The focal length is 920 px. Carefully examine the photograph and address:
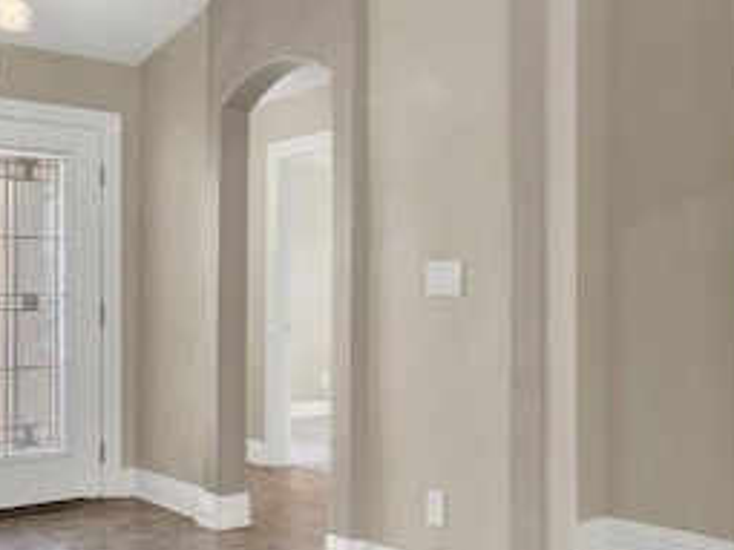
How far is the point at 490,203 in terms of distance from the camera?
3532 millimetres

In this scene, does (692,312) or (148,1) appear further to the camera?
(148,1)

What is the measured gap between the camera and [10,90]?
558 centimetres

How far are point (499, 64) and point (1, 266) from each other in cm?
343

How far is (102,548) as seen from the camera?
475 centimetres

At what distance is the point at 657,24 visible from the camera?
4387mm

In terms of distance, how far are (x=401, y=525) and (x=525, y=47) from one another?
6.72 feet

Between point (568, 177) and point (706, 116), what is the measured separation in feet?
3.99

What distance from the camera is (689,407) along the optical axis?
13.8ft

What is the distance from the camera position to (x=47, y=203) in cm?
574

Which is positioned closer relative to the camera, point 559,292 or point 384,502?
point 559,292

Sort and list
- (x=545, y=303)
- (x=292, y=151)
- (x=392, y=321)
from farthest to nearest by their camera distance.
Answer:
(x=292, y=151) > (x=392, y=321) > (x=545, y=303)

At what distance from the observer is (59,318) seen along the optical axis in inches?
226

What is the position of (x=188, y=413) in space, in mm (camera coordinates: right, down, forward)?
(-1029, 812, 5457)

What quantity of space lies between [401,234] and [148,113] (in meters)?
2.66

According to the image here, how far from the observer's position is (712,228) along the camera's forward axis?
13.5 feet

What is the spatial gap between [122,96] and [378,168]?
8.47 ft

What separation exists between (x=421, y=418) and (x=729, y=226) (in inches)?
64.7

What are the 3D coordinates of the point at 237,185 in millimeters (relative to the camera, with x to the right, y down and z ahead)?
(-714, -500, 5246)

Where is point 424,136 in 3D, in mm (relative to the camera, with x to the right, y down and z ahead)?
(252, -580, 3868)

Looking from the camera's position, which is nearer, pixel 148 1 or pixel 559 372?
pixel 559 372

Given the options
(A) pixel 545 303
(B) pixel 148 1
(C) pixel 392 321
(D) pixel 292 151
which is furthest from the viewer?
(D) pixel 292 151

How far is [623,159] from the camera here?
4547 millimetres
